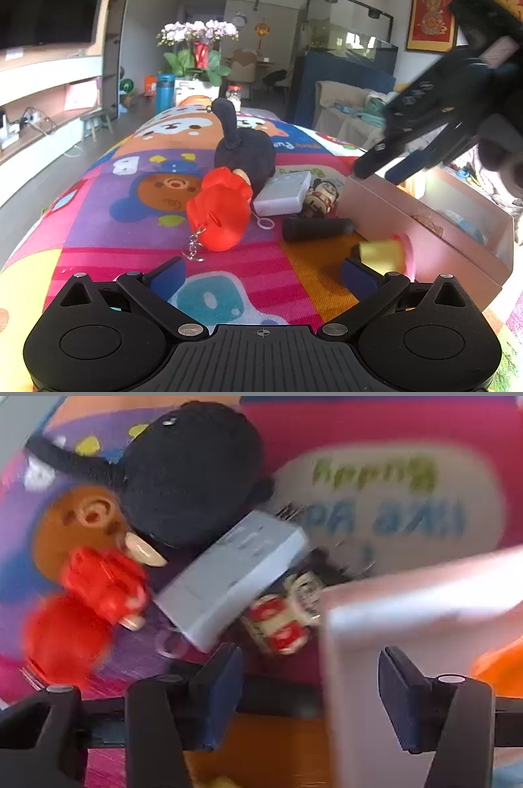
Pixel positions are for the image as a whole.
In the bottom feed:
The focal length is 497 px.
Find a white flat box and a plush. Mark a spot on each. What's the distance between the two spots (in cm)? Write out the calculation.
White flat box: at (236, 578), depth: about 23.8 cm
Plush: at (189, 476), depth: about 24.9 cm
Offset across the image: about 5.8 cm
Depth offset = 24.9 - 23.8 = 1.1 cm
Distance = sqrt(offset across the image^2 + depth offset^2) = sqrt(5.8^2 + 1.1^2) = 5.9 cm
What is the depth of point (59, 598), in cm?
23.6
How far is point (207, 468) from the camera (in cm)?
25.2
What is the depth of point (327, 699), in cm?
22.4
